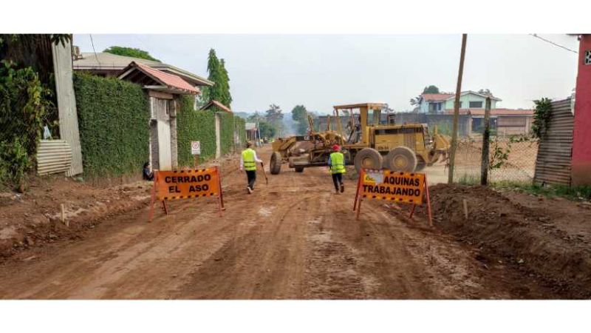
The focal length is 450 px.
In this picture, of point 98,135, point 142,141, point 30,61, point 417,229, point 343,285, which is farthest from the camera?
point 142,141

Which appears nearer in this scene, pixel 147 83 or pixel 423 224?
pixel 423 224

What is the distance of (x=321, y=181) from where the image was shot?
60.2 ft

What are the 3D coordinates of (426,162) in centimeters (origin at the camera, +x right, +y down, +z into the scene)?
(568, -18, 1948)

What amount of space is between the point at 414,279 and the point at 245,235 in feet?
11.9

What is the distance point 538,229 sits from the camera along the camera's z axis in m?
7.88

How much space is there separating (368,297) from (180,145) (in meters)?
19.3

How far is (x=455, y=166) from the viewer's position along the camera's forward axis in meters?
22.2

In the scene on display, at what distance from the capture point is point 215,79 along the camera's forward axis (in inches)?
2245

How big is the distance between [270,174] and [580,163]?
13.0 meters

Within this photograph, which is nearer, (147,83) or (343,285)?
(343,285)

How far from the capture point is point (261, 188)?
15969 millimetres

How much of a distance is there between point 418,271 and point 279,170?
589 inches

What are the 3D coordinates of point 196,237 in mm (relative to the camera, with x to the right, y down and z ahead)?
(-1857, 1342, 8469)

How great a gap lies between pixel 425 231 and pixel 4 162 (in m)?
9.23

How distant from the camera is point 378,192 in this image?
1048 centimetres

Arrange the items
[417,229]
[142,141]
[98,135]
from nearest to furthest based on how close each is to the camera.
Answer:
[417,229] < [98,135] < [142,141]

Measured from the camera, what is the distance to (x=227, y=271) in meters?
6.37

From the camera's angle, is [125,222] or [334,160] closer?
[125,222]

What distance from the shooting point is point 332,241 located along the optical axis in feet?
26.8

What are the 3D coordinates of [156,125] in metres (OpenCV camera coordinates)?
(-6.26, -1.85, 20.33)

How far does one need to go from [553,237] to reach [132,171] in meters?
13.8

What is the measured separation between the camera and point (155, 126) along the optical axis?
66.5ft
